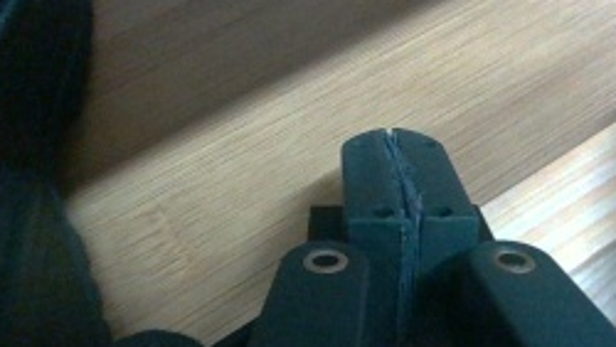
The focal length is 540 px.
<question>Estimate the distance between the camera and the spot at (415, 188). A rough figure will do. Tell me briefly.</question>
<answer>Approximately 82mm.</answer>
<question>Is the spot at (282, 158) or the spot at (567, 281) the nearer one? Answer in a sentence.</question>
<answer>It looks like the spot at (567, 281) is nearer.</answer>
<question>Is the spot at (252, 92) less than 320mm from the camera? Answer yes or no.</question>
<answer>Yes.</answer>
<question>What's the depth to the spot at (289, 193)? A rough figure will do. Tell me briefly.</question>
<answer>Roughly 124mm from the viewpoint.</answer>
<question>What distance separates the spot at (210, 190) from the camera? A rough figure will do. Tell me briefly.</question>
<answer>Looks like 128mm.</answer>
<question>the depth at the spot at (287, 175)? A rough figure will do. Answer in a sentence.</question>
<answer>It's 127mm away.</answer>
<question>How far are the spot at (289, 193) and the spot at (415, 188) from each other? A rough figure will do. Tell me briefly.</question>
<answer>About 47mm apart.</answer>
